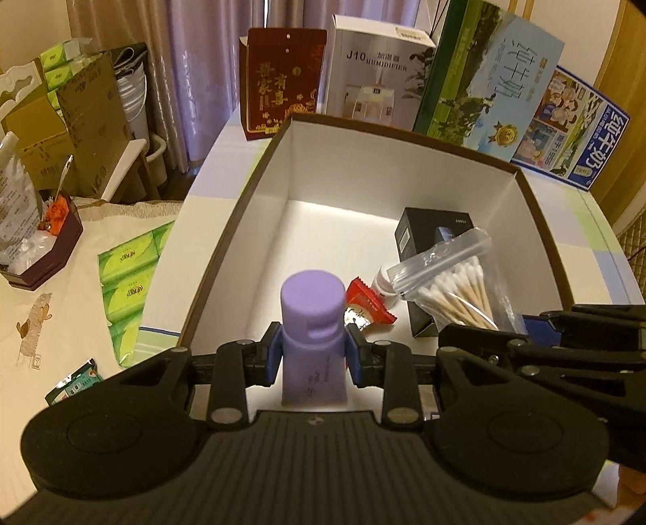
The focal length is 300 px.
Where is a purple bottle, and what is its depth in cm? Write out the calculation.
Location: (313, 323)
Edges: (282, 340), (345, 339)
Span in pixels = √((345 - 282)² + (340 - 339)²) = 63 px
Actual span ≈ 2.8 cm
Depth = focal length · actual span / span in pixels = 300 · 2.8 / 63 = 13.3 cm
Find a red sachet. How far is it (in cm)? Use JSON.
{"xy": [363, 305], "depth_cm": 24.5}
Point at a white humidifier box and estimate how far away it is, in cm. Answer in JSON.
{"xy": [376, 73], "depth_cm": 33.4}
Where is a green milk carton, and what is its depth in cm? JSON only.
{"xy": [485, 81], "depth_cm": 32.0}
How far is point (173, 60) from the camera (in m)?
1.026
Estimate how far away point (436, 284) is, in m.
0.149
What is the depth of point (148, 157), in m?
1.157
